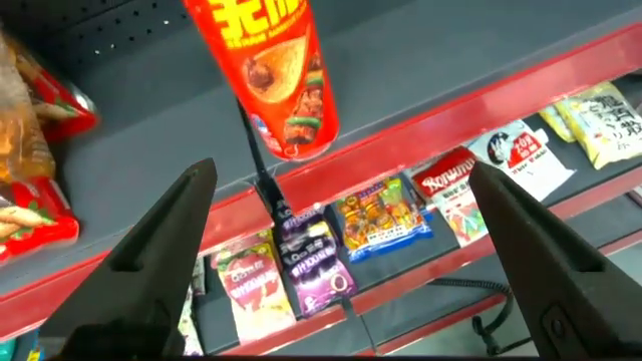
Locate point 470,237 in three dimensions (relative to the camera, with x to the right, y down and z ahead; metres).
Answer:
(0.278, 0.094, 0.610)

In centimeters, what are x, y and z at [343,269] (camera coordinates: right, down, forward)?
(4.3, 15.4, 61.4)

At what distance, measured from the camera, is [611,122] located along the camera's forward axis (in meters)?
0.648

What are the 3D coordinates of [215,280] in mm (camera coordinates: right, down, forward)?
(-215, 192, 673)

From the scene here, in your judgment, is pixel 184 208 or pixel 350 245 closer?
pixel 184 208

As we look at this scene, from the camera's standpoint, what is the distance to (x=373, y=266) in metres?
0.616

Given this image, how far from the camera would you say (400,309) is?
0.951 metres

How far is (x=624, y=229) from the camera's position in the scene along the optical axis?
949 mm

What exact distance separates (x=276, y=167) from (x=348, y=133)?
0.064m

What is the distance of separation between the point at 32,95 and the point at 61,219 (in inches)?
5.98

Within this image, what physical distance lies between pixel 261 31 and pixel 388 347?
942mm

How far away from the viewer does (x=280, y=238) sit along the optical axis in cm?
68.1

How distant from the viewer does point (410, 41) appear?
1.022 ft

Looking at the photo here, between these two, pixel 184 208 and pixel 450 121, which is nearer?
pixel 184 208

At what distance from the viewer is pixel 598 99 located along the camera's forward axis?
681 mm

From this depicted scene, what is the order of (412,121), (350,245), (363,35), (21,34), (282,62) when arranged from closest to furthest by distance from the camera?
(282,62), (412,121), (363,35), (21,34), (350,245)

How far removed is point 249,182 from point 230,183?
0.016 m

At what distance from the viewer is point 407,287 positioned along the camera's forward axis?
2.021 ft

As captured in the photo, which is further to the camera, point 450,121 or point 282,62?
point 450,121

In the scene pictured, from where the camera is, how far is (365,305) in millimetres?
614

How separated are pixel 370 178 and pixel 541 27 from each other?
19.8 cm

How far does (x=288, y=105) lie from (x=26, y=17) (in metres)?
0.392

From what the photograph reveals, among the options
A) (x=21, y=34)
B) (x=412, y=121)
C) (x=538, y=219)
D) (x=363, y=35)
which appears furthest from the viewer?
(x=21, y=34)
